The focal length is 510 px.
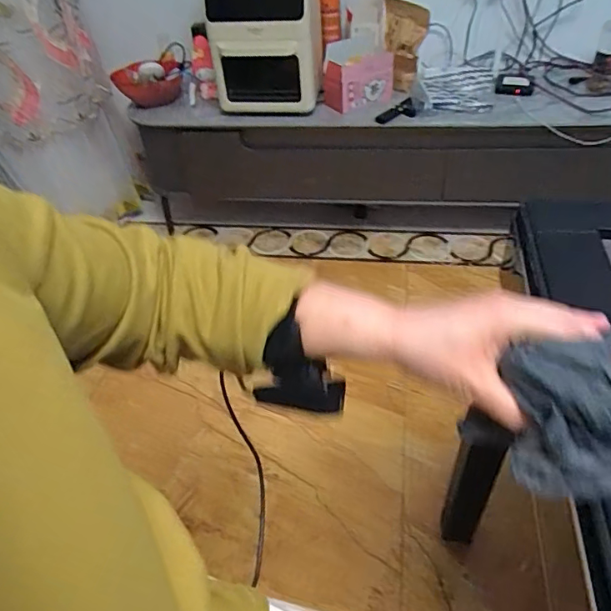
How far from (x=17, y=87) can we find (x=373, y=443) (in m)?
1.43

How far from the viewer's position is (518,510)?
1132 millimetres

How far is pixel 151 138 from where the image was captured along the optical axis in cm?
171.8

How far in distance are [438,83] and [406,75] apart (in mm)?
117

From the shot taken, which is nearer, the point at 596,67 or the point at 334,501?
the point at 334,501

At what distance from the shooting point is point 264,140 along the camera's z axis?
154.1 centimetres

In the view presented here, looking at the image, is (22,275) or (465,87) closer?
(22,275)

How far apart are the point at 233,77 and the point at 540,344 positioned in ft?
4.54

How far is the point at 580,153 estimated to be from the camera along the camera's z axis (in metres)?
1.40

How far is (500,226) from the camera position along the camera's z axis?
1688 mm

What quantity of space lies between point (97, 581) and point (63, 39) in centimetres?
169.4

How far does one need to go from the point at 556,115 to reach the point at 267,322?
1.38 m

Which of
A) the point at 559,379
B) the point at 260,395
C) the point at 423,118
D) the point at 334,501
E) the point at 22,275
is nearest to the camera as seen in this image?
the point at 22,275

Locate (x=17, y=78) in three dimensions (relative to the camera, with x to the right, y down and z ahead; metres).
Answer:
(-0.846, -0.665, 1.495)

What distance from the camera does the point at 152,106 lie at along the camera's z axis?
1.67m

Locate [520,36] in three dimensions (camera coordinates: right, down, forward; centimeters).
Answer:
(67.9, -85.0, 158.0)

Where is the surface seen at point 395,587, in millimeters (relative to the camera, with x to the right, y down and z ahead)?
(171, 536, 976)

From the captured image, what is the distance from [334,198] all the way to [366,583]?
1060mm

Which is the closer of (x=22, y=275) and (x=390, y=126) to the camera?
(x=22, y=275)

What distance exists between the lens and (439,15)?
64.68 inches

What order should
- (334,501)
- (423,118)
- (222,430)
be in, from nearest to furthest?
(334,501) < (222,430) < (423,118)

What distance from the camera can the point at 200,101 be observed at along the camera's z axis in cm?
163.1

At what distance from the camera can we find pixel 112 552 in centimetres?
20.4
